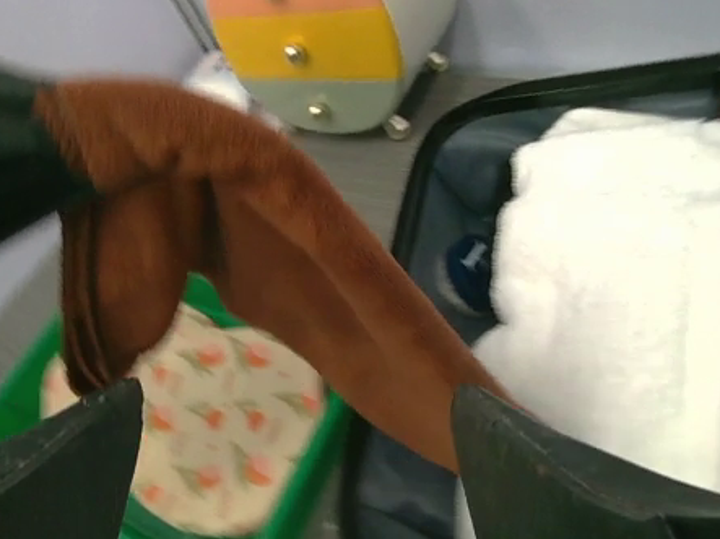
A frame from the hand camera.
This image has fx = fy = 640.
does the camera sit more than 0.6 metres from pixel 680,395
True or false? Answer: False.
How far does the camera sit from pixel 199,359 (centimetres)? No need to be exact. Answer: 53 centimetres.
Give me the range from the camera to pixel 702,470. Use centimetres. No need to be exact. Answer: 7 centimetres.
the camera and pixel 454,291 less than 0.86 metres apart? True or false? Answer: True.
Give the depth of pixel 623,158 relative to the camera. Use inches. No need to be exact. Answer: 15 inches.
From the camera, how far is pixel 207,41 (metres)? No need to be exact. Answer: 0.95 metres.
